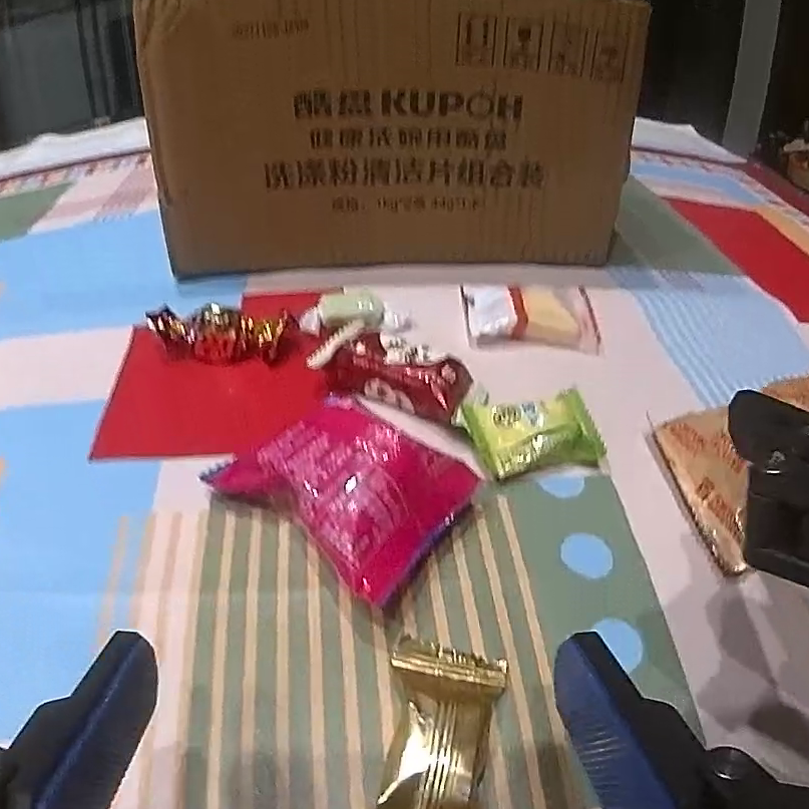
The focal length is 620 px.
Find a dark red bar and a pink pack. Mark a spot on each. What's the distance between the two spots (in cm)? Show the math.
Dark red bar: at (398, 380), depth: about 21.0 cm
Pink pack: at (353, 495), depth: about 15.8 cm
Offset across the image: about 4.1 cm
Depth offset = 21.0 - 15.8 = 5.2 cm
Straight-line distance = sqrt(offset across the image^2 + depth offset^2) = sqrt(4.1^2 + 5.2^2) = 6.6 cm
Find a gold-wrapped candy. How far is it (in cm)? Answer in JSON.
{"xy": [438, 763], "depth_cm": 12.5}
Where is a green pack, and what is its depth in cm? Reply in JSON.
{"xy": [530, 430], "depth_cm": 19.5}
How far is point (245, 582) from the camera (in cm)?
17.0
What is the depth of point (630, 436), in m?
0.210
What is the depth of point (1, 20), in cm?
102.5
